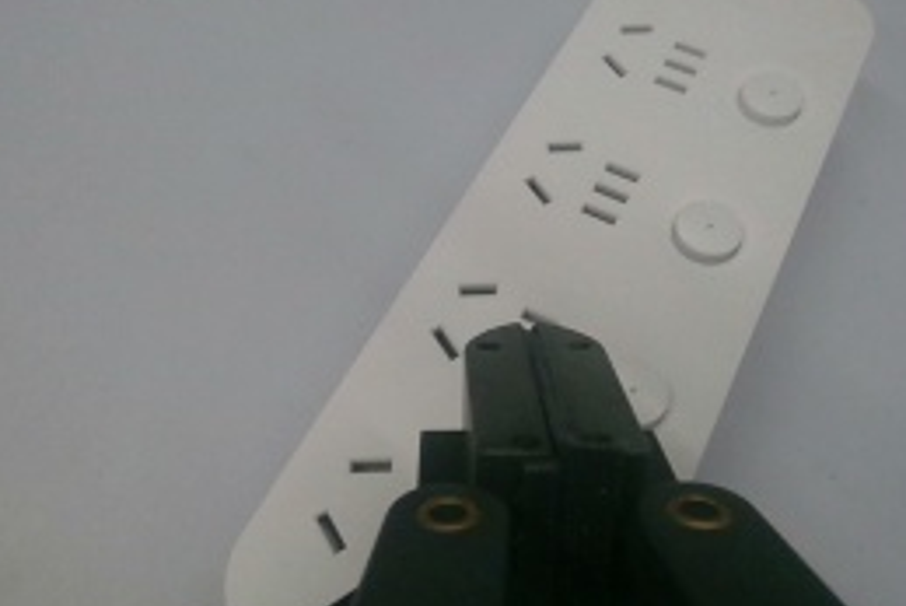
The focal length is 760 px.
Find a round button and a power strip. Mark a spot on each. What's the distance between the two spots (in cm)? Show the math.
Round button: pixel (708, 225), depth ≈ 15.9 cm
Power strip: pixel (613, 236), depth ≈ 16.0 cm
Gap across the image ≈ 2.0 cm
Depth gap = 16.0 - 15.9 = 0.1 cm
Straight-line distance = √(gap across the image² + depth gap²) = √(2.0² + 0.1²) = 2.0 cm
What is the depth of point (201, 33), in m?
0.232
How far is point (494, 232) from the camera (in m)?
0.160
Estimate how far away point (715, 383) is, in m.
0.144
